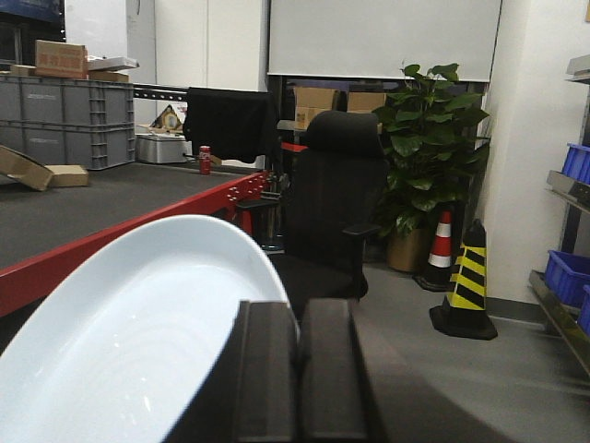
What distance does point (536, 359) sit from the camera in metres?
2.226

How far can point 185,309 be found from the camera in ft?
0.741

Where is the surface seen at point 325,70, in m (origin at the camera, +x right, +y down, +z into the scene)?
(0.225, -0.989, 3.430)

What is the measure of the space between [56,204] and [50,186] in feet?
0.915

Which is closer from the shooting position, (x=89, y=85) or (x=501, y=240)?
(x=89, y=85)

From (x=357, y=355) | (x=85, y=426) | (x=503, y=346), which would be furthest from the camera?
(x=503, y=346)

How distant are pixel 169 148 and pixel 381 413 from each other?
263.4 cm

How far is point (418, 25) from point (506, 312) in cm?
192.7

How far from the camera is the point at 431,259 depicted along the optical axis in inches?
117.83

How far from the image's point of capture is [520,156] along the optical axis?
244.2cm

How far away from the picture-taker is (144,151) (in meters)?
2.601

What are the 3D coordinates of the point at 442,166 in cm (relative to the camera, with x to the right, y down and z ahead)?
(92.7, -24.4, 295.2)

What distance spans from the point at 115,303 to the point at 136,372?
4.3 cm

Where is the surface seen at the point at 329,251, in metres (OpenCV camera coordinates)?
(0.153, 0.205, 2.065)

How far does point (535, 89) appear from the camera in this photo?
2.367 m

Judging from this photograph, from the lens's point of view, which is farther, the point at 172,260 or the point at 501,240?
the point at 501,240

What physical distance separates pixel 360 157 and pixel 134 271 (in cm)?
188.0

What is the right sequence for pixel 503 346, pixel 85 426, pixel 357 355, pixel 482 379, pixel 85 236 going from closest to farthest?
pixel 357 355, pixel 85 426, pixel 85 236, pixel 482 379, pixel 503 346

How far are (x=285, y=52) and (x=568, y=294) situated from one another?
2471 mm

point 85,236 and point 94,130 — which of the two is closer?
point 85,236

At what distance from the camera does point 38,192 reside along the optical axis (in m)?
1.741

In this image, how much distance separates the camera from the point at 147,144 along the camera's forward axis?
2.587 m

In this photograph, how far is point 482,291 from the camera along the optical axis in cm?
240.6
